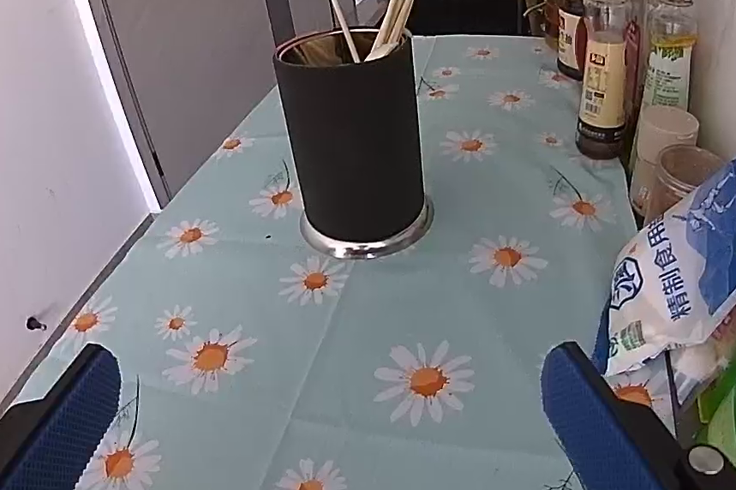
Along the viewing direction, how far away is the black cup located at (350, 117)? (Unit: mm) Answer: I'd say 373 millimeters.
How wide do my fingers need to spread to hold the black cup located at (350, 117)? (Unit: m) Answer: Something like 0.099 meters.
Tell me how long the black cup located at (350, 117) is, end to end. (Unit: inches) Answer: 7.2 inches, roughly.
